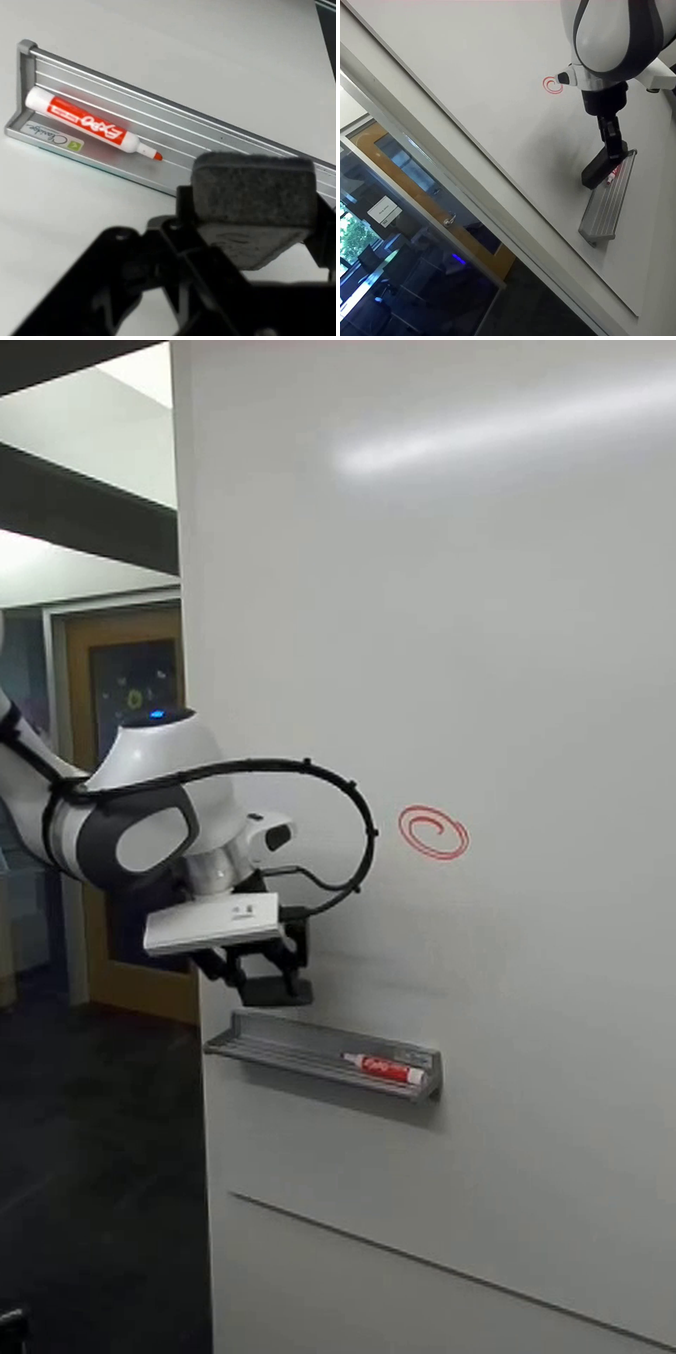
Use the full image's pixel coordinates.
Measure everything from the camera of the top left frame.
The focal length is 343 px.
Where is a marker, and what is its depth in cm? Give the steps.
Pixel: (89, 121)
Edges: (28, 95), (161, 160)
Apparent size = sqrt((161 - 28)**2 + (160 - 95)**2) = 148 px
True size ~ 11.8 cm
Distance = focal length * true size / apparent size = 343 * 11.8 / 148 = 27.3 cm
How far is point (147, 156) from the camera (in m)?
0.297
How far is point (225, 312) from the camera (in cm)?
7.5
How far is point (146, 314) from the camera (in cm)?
23.0
